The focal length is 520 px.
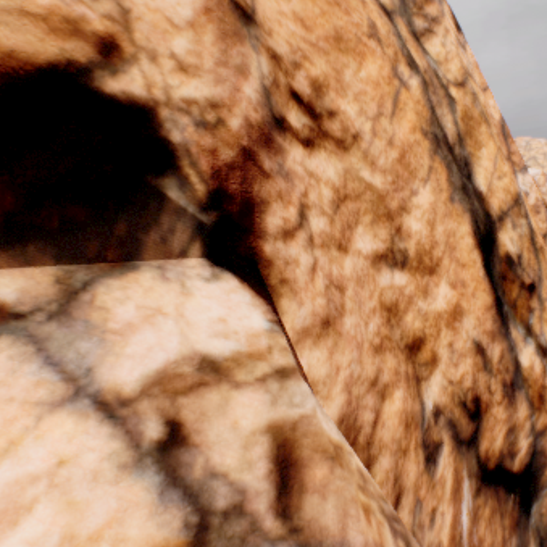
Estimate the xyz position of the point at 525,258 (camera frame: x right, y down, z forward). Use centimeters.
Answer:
(487, -28, 930)

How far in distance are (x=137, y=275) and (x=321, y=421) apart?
5.73ft

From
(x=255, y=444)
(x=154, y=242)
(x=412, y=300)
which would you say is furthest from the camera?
(x=412, y=300)

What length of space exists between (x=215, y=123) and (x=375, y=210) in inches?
104

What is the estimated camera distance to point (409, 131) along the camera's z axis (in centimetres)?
718

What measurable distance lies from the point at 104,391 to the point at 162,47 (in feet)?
8.86

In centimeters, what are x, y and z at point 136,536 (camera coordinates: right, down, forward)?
(-63, 127, 274)

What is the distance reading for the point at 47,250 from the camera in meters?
3.89

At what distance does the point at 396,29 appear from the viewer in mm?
7651

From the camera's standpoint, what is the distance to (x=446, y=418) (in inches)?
268

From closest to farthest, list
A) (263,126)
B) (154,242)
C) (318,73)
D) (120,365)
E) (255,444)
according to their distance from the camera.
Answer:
(255,444)
(120,365)
(154,242)
(263,126)
(318,73)

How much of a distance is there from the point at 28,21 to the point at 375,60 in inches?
184

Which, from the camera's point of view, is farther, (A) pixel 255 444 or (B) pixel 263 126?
(B) pixel 263 126

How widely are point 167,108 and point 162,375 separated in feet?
6.80

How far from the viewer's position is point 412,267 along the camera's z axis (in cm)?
676

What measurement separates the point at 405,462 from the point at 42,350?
420 cm

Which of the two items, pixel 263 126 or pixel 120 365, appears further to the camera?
pixel 263 126

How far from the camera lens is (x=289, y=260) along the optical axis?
16.0 feet

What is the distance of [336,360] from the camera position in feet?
16.9

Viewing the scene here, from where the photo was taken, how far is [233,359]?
3.44 meters

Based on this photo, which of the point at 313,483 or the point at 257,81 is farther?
the point at 257,81

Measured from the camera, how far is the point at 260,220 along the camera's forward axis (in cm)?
466

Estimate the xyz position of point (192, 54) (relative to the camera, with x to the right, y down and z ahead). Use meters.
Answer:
(-0.66, -1.89, 4.51)
